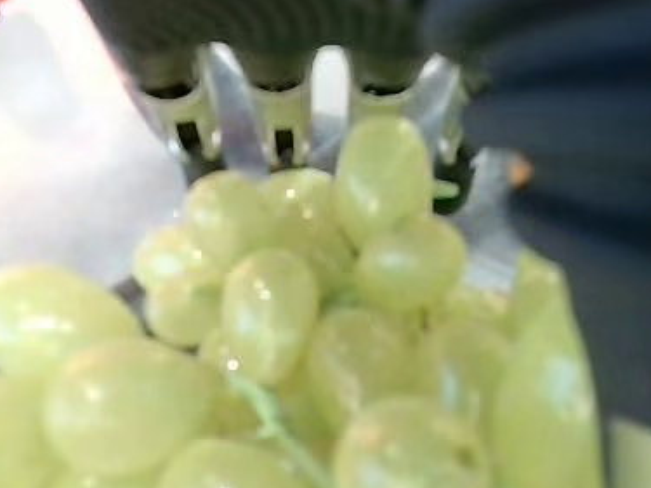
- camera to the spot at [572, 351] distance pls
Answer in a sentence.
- The depth of the spot at [572, 351] is 9.2cm.
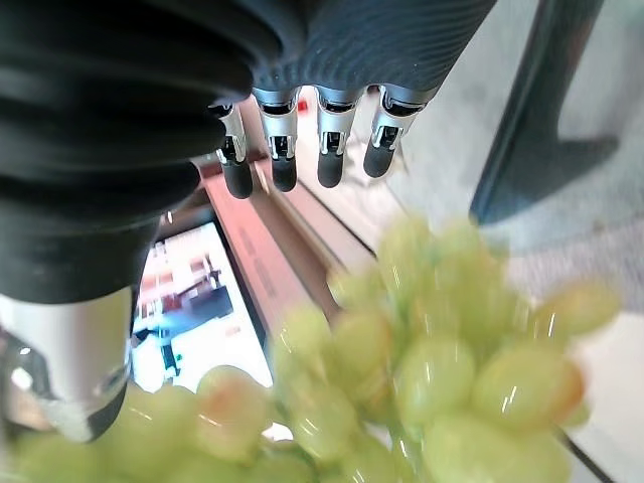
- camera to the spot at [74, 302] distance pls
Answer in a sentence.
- The depth of the spot at [74, 302] is 4.8cm.
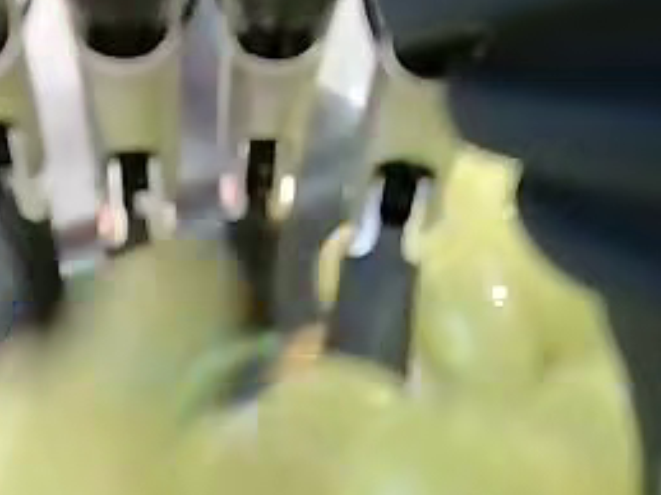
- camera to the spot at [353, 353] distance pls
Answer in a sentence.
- The depth of the spot at [353, 353] is 12.3cm.
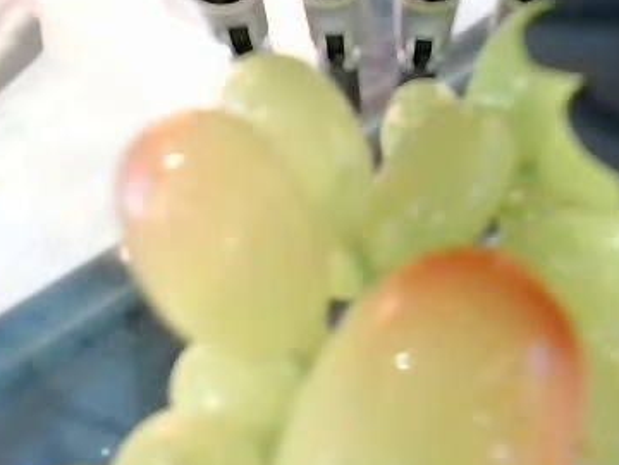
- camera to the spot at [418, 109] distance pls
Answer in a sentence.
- The depth of the spot at [418, 109] is 10.6cm.
